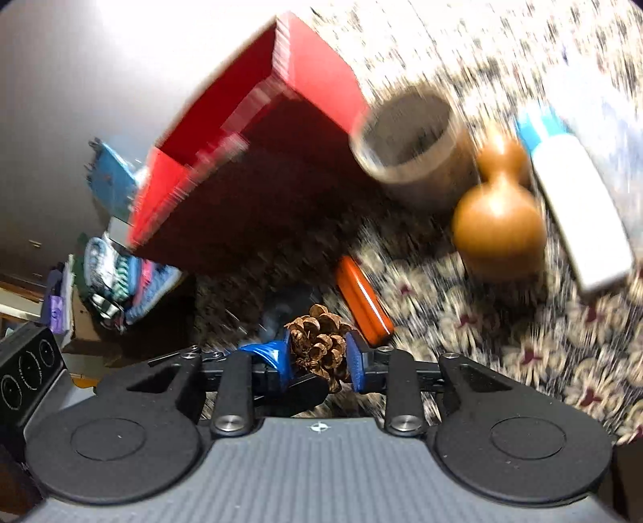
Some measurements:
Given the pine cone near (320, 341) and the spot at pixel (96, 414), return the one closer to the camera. spot at pixel (96, 414)
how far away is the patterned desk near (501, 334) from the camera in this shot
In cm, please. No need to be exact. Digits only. 15
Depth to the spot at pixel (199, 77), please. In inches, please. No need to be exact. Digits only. 23
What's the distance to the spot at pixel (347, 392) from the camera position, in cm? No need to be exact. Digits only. 21
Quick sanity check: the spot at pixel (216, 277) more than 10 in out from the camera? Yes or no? Yes
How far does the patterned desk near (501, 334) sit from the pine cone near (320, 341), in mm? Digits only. 105
